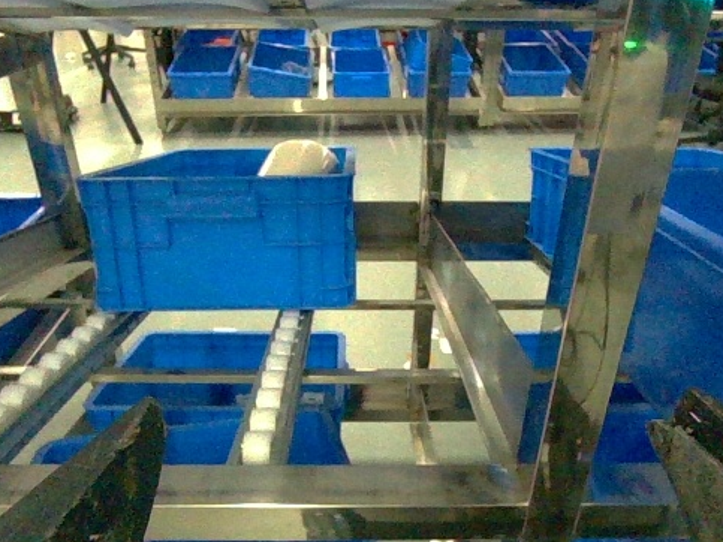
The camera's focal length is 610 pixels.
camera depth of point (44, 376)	59.6 centimeters
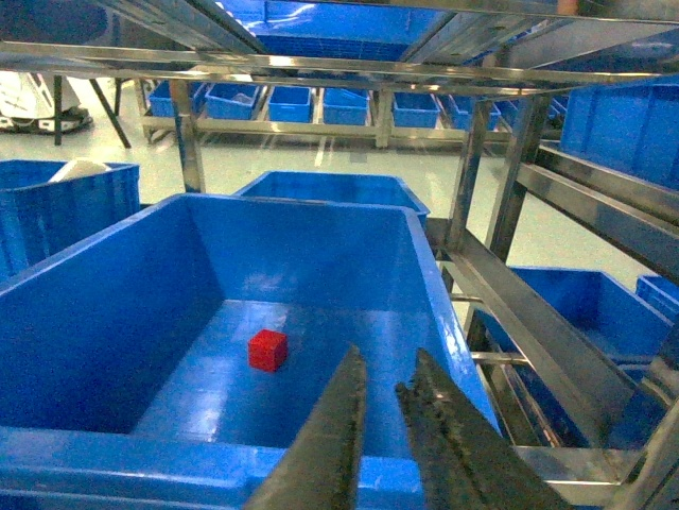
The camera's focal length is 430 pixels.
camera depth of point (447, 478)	7.5 centimeters
